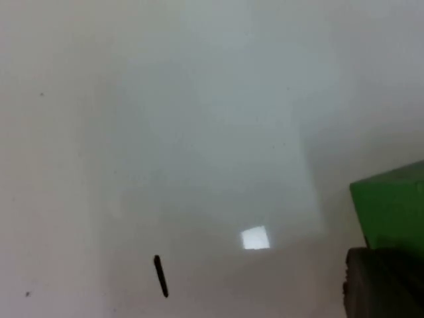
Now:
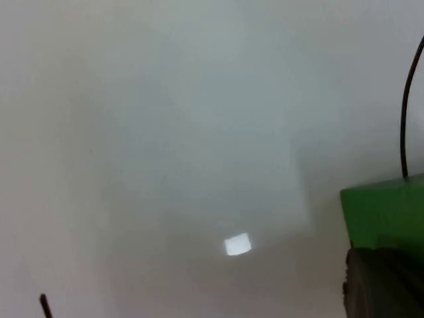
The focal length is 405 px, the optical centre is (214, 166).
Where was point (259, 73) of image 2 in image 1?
[357, 51]
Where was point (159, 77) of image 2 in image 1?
[260, 50]
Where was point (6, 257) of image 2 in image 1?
[112, 221]
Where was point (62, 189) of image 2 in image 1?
[165, 157]
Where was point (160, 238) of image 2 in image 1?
[257, 211]
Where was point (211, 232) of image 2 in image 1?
[306, 208]
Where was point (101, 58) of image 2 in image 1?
[204, 29]
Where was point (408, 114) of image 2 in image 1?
out of view
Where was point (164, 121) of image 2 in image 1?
[263, 95]
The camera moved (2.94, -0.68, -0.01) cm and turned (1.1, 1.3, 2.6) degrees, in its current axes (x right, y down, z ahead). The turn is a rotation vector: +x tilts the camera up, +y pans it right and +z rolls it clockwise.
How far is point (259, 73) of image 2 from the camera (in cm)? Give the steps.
Same point in image 1: (357, 51)
Lens distortion: small
Without the rotation = (357, 51) rotated by (-1.1, -1.3, -2.6) degrees = (341, 54)
Parallax in x = 341 - 259 = 82 px
Pixels from centre = 341 - 214 = 127 px
Depth = (focal length * move right - pixels from centre * move ahead) / parallax = (405 * 2.94 - 127 * (-0.01)) / 82 = (1190.7 - (-1.27)) / 82 = 1191.97 / 82 = 14.5 cm
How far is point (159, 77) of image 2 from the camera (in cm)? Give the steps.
Same point in image 1: (260, 50)
Lens distortion: small
Without the rotation = (260, 50) rotated by (-1.1, -1.3, -2.6) degrees = (245, 57)
Parallax in x = 245 - 159 = 86 px
Pixels from centre = 245 - 214 = 31 px
Depth = (focal length * move right - pixels from centre * move ahead) / parallax = (405 * 2.94 - 31 * (-0.01)) / 86 = (1190.7 - (-0.31)) / 86 = 1191.01 / 86 = 13.8 cm
